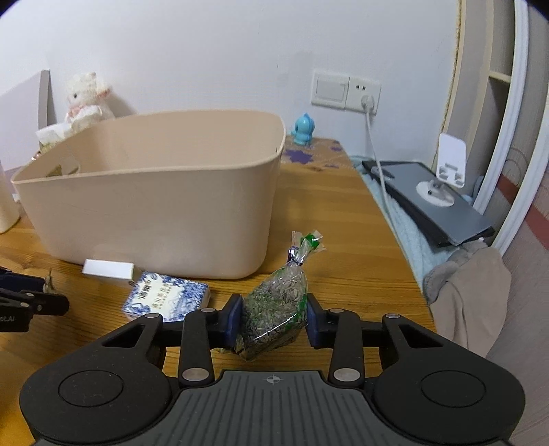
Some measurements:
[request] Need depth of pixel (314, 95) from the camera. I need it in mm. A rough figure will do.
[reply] Roughly 547 mm.
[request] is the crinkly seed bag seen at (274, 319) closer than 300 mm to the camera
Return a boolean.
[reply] True
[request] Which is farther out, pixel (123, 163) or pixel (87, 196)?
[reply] Pixel (123, 163).
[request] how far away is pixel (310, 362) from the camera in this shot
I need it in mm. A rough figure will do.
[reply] Roughly 175 mm.
